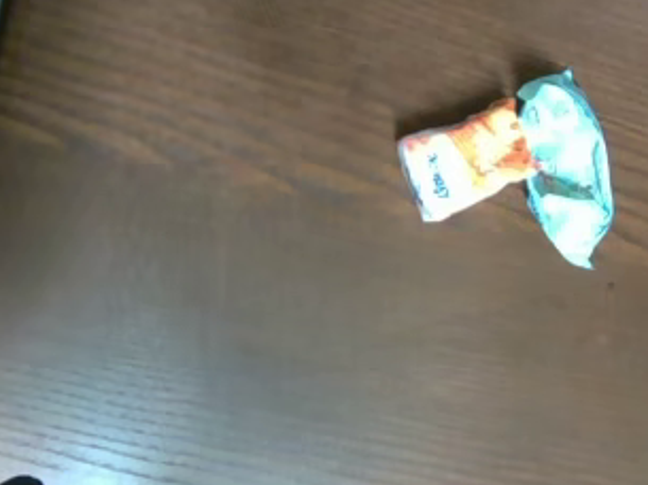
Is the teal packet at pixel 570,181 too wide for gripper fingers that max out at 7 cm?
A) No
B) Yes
A) No

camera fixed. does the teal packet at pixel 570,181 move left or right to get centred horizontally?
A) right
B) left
B) left

